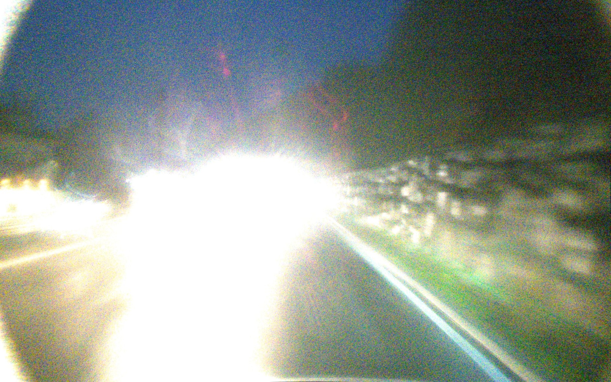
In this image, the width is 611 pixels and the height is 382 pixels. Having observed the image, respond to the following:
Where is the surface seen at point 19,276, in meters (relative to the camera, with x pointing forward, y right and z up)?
(9.12, -5.16, -1.49)

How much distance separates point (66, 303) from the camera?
6.86 metres

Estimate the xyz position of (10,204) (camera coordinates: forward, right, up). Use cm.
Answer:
(4661, -2717, -145)

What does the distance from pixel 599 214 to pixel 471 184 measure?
13.0ft

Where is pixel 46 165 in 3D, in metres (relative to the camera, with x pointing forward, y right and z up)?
(73.79, -37.94, 3.04)

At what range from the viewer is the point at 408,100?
1302 inches

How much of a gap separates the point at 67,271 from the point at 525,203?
25.9ft

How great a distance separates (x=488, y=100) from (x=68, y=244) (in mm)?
15132

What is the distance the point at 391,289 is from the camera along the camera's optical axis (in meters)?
8.03

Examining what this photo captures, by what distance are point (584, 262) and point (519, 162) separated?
2402 mm

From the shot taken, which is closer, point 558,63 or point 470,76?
point 558,63

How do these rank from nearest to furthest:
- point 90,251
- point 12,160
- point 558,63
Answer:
point 90,251 < point 558,63 < point 12,160

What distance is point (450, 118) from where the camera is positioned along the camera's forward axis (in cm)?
2338

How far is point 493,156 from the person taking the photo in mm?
8426

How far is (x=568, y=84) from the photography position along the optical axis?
14.0 meters

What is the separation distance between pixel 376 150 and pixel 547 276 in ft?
133

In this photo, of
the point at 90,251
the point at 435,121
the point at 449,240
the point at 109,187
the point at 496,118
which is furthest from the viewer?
the point at 109,187

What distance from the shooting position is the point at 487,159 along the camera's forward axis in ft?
28.7

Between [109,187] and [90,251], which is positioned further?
[109,187]

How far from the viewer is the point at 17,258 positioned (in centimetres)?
1109

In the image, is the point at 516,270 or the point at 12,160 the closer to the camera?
the point at 516,270

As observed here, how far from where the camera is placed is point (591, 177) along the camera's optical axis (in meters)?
5.41

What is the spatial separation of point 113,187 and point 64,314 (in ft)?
242
